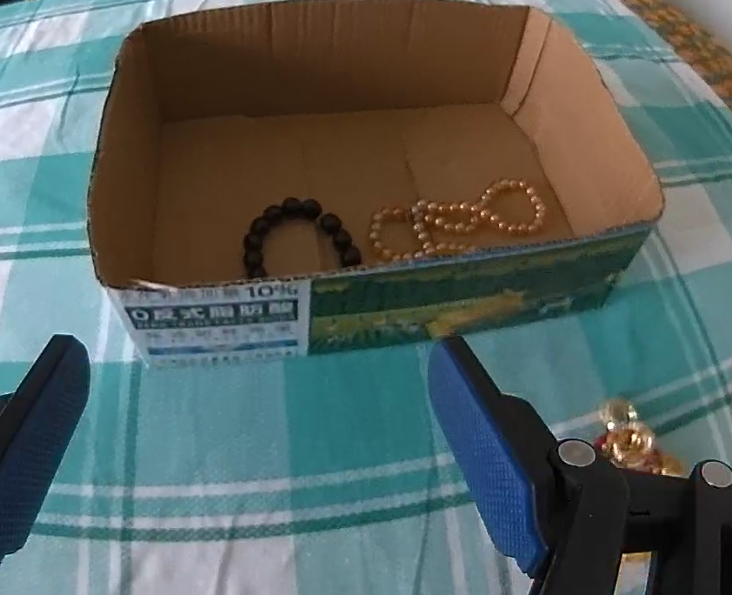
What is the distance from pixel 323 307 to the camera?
0.24 meters

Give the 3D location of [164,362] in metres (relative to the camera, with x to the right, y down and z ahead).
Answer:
(-0.103, 0.036, 0.266)

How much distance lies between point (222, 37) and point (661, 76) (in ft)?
1.46

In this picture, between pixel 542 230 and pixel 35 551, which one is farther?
pixel 542 230

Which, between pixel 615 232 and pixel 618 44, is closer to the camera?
pixel 615 232

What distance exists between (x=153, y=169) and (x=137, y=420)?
0.17 metres

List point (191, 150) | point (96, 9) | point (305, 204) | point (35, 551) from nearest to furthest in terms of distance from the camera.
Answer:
point (35, 551) → point (305, 204) → point (191, 150) → point (96, 9)

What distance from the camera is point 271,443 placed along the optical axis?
0.847ft

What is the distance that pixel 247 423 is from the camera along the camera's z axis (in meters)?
0.26

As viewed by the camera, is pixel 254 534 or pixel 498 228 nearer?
pixel 254 534

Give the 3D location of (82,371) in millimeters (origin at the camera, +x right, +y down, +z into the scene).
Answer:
(-60, 18, 105)

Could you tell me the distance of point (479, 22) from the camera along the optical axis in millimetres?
342

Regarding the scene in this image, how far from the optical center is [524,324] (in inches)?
12.10

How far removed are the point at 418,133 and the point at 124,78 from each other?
0.21 meters

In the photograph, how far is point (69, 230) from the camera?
310 mm

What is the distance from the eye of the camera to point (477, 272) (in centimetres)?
23.9

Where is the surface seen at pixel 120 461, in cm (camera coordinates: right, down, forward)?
(-11.7, 8.7, 24.1)

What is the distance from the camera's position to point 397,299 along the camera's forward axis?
247 mm

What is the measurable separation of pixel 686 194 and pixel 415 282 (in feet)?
0.96

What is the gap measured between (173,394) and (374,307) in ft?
0.37

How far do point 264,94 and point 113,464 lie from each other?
267mm

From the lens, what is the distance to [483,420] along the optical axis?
9.7cm

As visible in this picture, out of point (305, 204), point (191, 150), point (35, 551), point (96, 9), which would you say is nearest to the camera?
point (35, 551)
